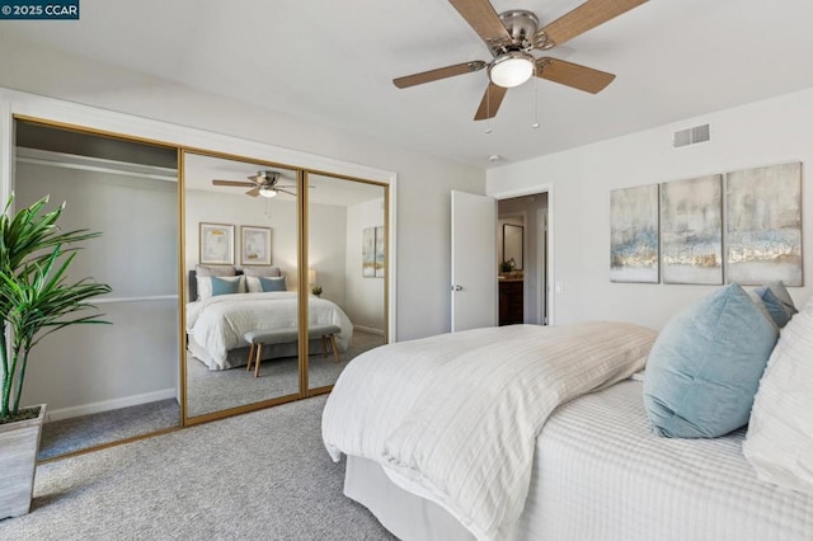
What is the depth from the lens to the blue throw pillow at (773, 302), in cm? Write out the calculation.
Opposite edges: (758, 287), (783, 327)
True span across the view ~ 18.0 cm
Span in the image = sqrt((783 - 758)**2 + (327 - 287)**2) = 47 px
Focal length ~ 380 px
Depth = focal length * true span / span in the image = 380 * 18.0 / 47 = 145.5 cm
